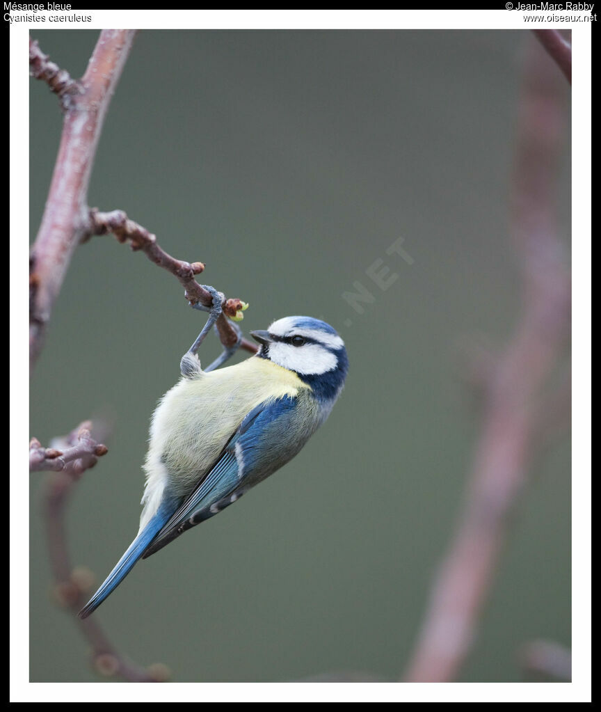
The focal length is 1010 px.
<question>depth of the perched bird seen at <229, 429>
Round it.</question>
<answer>30cm.</answer>
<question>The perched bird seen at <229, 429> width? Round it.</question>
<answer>4cm.</answer>
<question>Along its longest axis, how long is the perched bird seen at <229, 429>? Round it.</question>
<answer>11cm.</answer>
